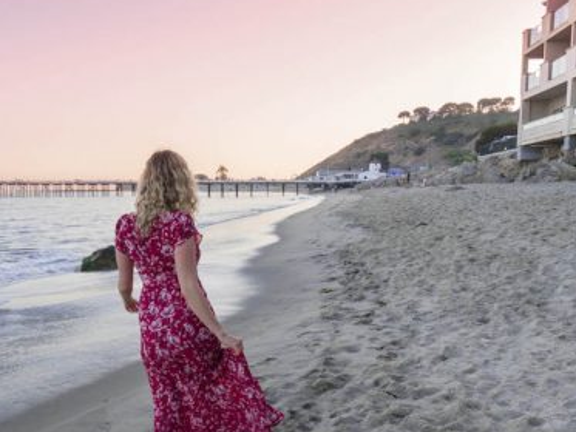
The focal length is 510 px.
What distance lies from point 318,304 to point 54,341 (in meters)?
3.53

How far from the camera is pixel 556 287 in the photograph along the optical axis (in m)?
6.45

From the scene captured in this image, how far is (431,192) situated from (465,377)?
22259 mm

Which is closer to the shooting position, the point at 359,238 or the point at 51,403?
the point at 51,403

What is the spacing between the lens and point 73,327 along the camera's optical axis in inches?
268

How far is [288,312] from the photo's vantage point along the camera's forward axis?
6887 millimetres

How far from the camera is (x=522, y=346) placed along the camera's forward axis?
4.86 metres

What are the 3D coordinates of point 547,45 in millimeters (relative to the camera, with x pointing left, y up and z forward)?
(-14925, 9906, 32441)

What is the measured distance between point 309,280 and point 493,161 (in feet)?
88.0

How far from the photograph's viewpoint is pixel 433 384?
162 inches

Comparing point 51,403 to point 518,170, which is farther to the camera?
point 518,170

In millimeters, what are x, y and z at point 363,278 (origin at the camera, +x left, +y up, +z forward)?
(-1166, -1018, 8343)

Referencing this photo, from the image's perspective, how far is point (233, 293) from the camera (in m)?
8.57

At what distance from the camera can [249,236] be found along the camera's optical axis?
1909cm

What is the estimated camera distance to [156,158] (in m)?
2.70

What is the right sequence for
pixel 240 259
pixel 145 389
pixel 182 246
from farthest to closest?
pixel 240 259, pixel 145 389, pixel 182 246

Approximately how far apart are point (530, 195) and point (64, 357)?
14589 millimetres

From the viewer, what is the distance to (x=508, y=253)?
334 inches

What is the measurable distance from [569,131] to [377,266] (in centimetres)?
2043

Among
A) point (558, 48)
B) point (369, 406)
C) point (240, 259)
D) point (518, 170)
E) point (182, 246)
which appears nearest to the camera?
point (182, 246)

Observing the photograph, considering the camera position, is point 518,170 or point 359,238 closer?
point 359,238

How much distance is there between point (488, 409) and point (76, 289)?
821 centimetres

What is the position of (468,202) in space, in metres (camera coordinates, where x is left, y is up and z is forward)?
(-5.59, 0.37, 16.96)
